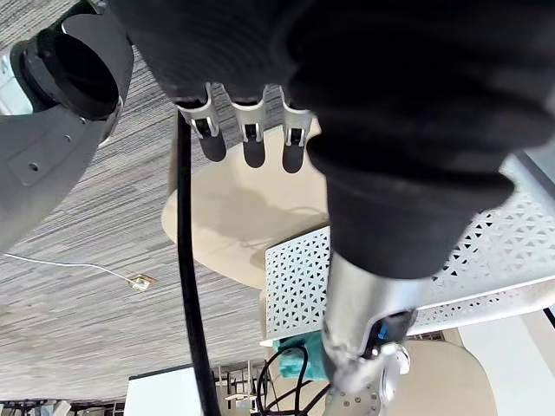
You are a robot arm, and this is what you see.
the spot at (x=64, y=92) compared to the spot at (x=192, y=61), nearer: the spot at (x=192, y=61)
the spot at (x=65, y=224) distance from lens: 34.9 inches
further back: the spot at (x=110, y=321) or the spot at (x=434, y=313): the spot at (x=110, y=321)
closest to lens, the spot at (x=97, y=37) or the spot at (x=321, y=127): the spot at (x=321, y=127)
true distance the spot at (x=434, y=313) to the spot at (x=97, y=37): 22.5 inches
the spot at (x=110, y=321) ↔ the spot at (x=64, y=92) distance: 67.5 inches
